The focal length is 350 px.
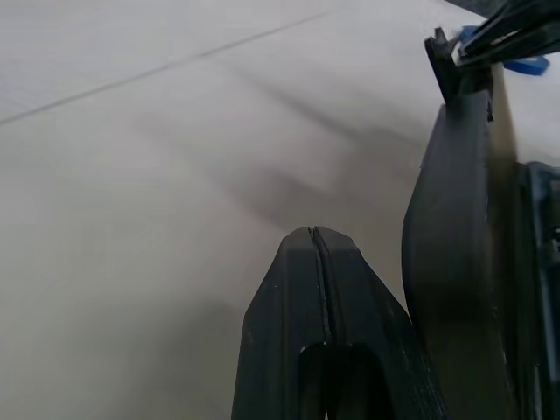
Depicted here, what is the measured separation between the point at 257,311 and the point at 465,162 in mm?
69

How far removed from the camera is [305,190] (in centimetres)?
16.3

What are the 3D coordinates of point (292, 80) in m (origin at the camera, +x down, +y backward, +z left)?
(-0.089, -0.233, -0.009)

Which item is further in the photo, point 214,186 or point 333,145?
point 333,145

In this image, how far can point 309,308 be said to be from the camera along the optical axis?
0.061 meters

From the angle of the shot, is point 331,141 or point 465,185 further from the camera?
point 331,141

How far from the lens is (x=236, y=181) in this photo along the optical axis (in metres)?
0.157

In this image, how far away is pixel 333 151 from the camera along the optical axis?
18.9 cm

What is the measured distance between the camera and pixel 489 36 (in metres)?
0.121

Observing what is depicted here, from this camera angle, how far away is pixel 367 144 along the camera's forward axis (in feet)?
0.661

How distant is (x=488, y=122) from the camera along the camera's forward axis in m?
0.106

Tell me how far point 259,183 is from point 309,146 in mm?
43

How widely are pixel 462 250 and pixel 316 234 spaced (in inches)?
1.25

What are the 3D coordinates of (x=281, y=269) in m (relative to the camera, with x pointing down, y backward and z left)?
(0.012, -0.071, 0.000)

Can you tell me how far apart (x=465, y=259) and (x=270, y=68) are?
0.205 m

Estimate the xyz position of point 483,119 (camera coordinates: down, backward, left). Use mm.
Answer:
(-29, -106, -63)

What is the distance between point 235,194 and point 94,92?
96 mm

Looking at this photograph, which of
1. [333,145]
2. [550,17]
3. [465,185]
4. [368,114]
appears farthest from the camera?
[368,114]

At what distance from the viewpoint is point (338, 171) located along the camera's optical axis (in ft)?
0.584

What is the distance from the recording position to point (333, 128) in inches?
8.08

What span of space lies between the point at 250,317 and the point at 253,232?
0.076m

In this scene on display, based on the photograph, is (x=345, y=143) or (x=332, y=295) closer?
(x=332, y=295)

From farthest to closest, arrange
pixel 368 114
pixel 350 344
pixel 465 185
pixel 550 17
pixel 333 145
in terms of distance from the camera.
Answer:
pixel 368 114
pixel 333 145
pixel 550 17
pixel 465 185
pixel 350 344
